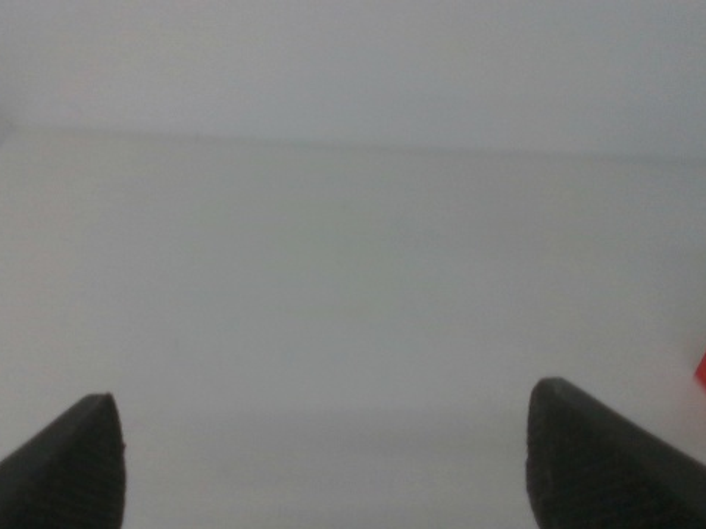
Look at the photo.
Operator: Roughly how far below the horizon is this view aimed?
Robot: approximately 32 deg
